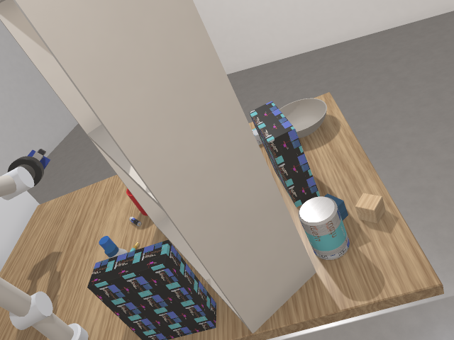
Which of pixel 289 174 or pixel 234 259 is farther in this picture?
pixel 289 174

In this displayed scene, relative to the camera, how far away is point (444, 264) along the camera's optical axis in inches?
60.19

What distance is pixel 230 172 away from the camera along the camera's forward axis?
558 millimetres

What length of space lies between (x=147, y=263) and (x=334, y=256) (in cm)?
35.4

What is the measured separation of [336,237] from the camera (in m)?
0.715

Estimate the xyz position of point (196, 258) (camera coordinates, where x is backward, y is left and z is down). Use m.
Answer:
(-0.883, 0.071, 0.203)

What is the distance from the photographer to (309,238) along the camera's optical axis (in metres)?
0.735

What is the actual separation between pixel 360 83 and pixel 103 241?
2.392 meters

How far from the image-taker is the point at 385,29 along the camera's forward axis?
130.34 inches

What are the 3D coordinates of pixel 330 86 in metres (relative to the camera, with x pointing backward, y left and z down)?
(-2.964, -0.803, -0.650)

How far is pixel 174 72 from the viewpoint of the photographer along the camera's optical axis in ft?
1.529

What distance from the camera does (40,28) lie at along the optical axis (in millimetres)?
378

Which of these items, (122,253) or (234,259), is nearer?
(234,259)

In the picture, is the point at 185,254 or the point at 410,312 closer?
the point at 185,254

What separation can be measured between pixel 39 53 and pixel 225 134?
48.3 cm

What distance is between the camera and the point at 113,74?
0.428 meters

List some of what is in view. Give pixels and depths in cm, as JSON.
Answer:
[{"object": "bowl", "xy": [305, 115], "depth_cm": 116.9}, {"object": "box", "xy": [285, 152], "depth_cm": 81.5}]

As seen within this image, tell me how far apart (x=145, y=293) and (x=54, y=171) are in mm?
3642
